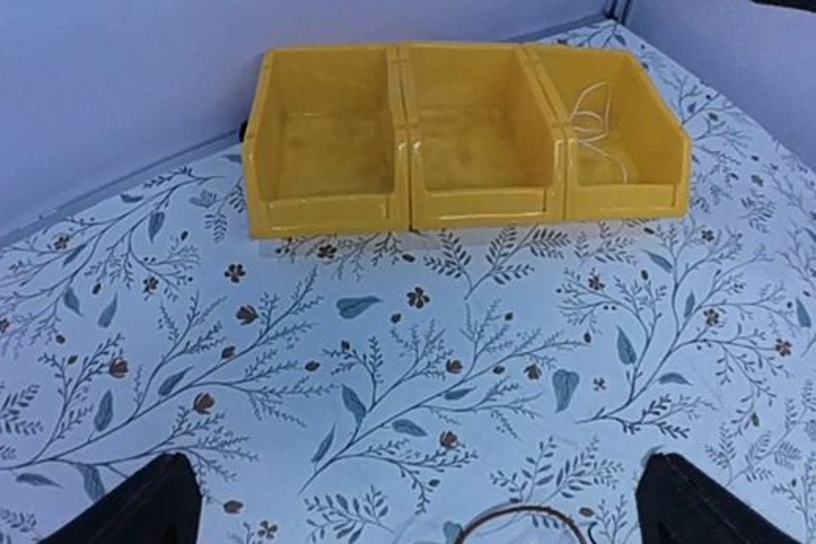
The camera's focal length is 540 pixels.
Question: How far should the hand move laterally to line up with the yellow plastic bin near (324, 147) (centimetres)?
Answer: left by 8.6 centimetres

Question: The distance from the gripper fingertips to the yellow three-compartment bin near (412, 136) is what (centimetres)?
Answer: around 31.6 centimetres

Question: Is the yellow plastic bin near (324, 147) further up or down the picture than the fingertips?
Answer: up

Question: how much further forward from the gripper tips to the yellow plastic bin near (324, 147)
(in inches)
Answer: around 15.9 inches

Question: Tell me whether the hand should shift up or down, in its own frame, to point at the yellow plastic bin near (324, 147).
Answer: down

